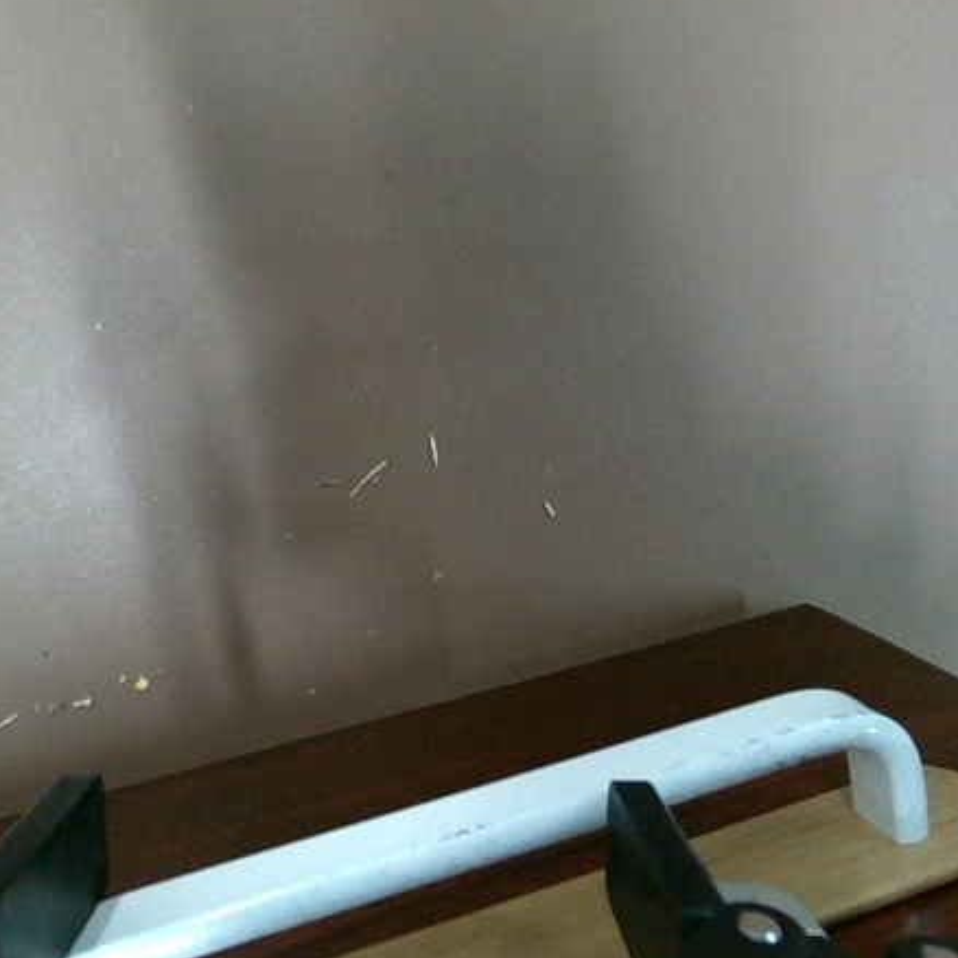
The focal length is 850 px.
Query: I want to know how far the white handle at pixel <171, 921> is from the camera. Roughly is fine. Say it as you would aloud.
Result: Fifteen centimetres
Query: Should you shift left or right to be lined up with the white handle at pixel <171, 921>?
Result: Left
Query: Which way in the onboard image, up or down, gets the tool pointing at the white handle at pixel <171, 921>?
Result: Down
